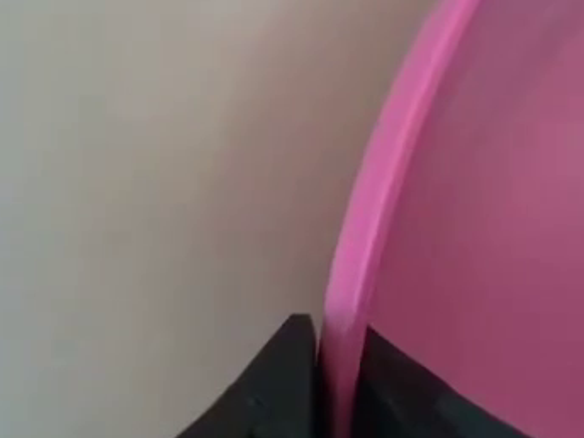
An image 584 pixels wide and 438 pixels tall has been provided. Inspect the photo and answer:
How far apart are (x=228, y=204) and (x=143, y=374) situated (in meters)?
0.052

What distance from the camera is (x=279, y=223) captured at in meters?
0.156

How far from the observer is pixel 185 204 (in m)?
0.145

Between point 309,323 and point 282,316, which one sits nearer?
point 309,323

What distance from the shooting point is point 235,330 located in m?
0.155

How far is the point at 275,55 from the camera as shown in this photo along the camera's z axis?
14.7 cm

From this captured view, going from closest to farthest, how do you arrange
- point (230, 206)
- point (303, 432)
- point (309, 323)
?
point (303, 432), point (309, 323), point (230, 206)

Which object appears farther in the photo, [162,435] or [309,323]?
[162,435]

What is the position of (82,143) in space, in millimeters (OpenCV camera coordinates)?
(-51, -18, 132)

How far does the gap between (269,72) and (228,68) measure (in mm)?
11

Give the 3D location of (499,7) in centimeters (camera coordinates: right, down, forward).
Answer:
(3.9, -4.0, 10.7)

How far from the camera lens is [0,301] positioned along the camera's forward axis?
0.130m

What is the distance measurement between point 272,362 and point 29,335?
0.083 m

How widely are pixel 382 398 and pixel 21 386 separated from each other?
106 mm

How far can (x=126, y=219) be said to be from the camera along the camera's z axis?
139 millimetres

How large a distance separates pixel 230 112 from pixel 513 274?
0.267ft

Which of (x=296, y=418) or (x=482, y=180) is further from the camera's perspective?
(x=482, y=180)

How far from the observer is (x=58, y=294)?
0.135 metres

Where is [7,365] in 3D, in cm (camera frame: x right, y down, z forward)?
(-7.2, 3.7, 13.4)

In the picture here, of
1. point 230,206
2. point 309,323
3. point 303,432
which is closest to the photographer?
point 303,432

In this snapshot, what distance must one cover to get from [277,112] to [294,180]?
0.019 m

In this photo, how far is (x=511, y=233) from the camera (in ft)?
0.424

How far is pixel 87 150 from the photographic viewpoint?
13.3 cm
